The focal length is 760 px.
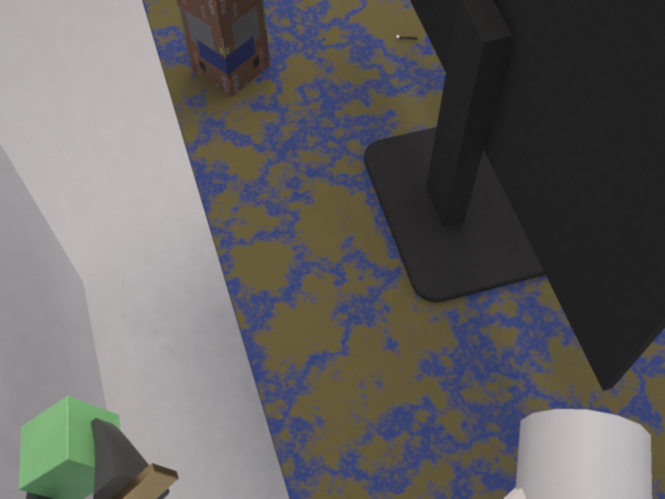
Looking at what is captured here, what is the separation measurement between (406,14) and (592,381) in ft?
1.782

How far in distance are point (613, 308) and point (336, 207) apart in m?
0.375

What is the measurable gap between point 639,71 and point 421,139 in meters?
0.450

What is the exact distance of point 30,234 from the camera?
4.031 ft

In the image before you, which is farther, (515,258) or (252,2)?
(252,2)

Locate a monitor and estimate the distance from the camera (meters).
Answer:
(552, 159), 0.590 meters

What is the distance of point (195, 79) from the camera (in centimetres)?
95.7

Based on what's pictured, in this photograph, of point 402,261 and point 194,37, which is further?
point 194,37

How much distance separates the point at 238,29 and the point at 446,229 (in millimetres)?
332

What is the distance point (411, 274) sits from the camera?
0.799m

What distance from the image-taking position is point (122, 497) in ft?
1.310

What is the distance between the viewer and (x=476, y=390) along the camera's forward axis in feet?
2.436

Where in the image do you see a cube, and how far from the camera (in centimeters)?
[61,450], 42.8 centimeters

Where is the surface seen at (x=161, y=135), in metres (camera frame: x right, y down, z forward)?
(-0.406, -0.269, 1.798)

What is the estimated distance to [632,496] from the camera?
12.36 inches

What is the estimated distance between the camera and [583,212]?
56.1 centimetres

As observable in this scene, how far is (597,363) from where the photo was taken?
0.599 metres

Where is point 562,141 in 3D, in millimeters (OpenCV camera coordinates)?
(172, -81, 567)

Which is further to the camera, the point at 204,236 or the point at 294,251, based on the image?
the point at 204,236
